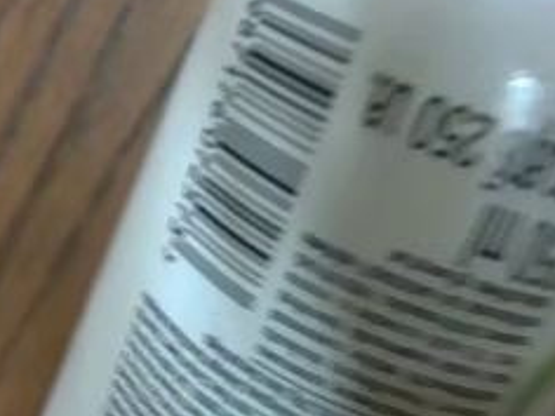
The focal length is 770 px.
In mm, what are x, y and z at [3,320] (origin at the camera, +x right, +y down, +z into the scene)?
(-46, 19, 124)

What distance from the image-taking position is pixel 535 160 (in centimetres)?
7.5

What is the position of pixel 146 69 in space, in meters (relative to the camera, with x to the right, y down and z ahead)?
(-0.020, -0.021, 0.116)

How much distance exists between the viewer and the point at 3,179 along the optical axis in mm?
122

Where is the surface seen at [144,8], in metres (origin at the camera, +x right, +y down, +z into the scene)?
(-0.020, -0.030, 0.116)

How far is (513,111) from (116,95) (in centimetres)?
6.4

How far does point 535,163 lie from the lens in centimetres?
7.5

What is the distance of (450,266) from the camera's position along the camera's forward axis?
77 millimetres

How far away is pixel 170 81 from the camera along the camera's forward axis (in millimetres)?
116

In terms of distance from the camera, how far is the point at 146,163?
114mm

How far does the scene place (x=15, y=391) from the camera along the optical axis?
0.12 m

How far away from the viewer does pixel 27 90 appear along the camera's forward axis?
12.0cm

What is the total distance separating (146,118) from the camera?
117 mm
